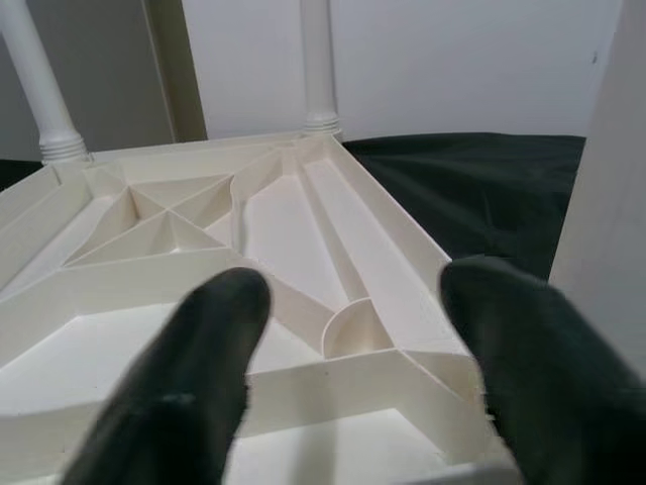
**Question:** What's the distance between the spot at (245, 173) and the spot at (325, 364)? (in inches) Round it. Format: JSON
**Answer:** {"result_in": 11}

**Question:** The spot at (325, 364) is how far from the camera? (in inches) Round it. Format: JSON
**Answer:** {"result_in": 6}

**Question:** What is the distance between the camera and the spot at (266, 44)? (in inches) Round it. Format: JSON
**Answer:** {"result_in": 21}

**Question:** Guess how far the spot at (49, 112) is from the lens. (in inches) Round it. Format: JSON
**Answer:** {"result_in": 20}

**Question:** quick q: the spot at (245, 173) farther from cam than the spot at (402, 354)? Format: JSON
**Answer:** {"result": true}

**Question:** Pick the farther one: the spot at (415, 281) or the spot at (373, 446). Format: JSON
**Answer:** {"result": "spot at (415, 281)"}

